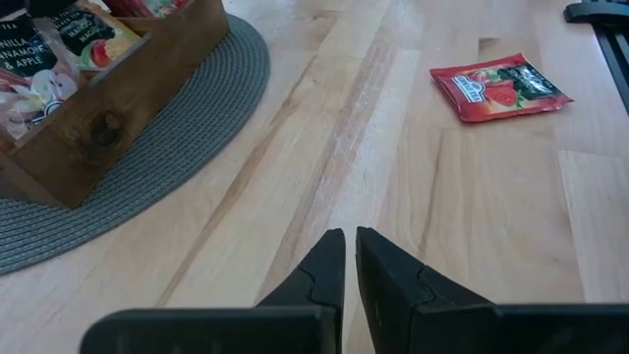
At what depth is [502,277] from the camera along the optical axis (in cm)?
14.4

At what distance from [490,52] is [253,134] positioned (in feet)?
0.69

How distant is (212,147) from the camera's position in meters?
0.22

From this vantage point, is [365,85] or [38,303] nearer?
[38,303]

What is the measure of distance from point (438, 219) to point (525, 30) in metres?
0.23

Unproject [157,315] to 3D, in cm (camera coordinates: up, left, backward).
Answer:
(-1.5, 1.8, -3.6)

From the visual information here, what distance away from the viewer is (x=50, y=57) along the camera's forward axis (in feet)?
0.64

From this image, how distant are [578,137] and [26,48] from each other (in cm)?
33.6

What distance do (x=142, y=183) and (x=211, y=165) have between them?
4.5cm

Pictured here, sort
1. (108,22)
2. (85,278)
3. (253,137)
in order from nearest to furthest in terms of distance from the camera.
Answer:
(85,278) → (253,137) → (108,22)

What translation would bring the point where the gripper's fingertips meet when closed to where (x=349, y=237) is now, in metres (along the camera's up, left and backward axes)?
(-0.010, -0.006, -0.056)

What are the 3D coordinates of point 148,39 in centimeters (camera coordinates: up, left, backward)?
(10.6, 12.7, -23.8)

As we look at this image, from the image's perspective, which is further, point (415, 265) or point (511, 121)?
point (511, 121)

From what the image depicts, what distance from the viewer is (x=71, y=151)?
7.52 inches

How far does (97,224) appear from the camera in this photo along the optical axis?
0.18 m

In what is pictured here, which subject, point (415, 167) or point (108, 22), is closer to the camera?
point (415, 167)

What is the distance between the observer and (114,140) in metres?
0.22

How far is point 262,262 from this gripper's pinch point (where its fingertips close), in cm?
6.7

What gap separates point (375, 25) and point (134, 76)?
22.7cm

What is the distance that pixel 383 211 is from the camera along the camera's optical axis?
0.567ft

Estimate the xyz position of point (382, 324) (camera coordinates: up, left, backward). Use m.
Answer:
(-0.035, -0.016, -0.077)

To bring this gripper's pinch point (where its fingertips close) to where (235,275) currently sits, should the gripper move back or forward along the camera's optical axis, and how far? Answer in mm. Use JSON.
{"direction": "forward", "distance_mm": 48}

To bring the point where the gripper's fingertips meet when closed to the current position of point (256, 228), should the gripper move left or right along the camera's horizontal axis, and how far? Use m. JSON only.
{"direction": "left", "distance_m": 0.044}

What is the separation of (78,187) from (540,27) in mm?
390

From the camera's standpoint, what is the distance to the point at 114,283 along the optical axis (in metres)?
0.16

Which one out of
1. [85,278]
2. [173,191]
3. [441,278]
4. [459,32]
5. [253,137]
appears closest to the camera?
[441,278]

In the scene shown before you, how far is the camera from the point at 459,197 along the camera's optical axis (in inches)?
6.87
